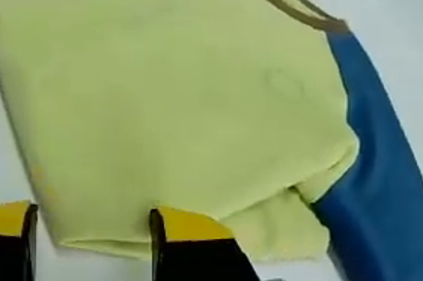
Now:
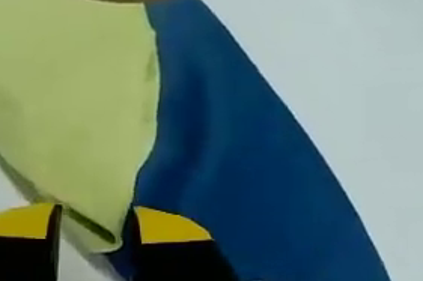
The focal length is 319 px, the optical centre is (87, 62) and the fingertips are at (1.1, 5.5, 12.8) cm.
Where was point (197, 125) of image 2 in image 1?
[370, 147]
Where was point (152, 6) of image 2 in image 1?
[332, 38]
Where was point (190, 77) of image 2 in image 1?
[363, 108]
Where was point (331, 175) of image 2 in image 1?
out of view
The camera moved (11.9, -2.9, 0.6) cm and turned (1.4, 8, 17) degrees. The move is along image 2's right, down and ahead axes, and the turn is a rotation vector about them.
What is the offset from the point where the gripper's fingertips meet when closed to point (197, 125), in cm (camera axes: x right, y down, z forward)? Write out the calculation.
Same point in image 1: (370, 147)
Lens distortion: too large to triangulate
Depth ≈ 16.5 cm
Right of the camera ≈ 6.0 cm
Down from the camera ≈ 3.5 cm
Offset = (right, down, depth) - fingertips = (6.0, 3.5, 16.5) - (1.1, 5.5, 12.8) = (4.9, -2.0, 3.7) cm
Is that point where the fingertips would close? no
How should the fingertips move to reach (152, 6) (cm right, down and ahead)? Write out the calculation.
Same point in image 1: (332, 38)
Lens distortion: too large to triangulate
Depth ≈ 24.5 cm
Right of the camera = (x - centre x) · depth / focal length = (152 - 87) · 24.5 / 319 = 5.0 cm
Down from the camera = (y - centre y) · depth / focal length = (6 - 62) · 24.5 / 319 = -4.3 cm
Offset = (right, down, depth) - fingertips = (5.0, -4.3, 24.5) - (1.1, 5.5, 12.8) = (3.9, -9.8, 11.7) cm
Is that point where the fingertips would close? no
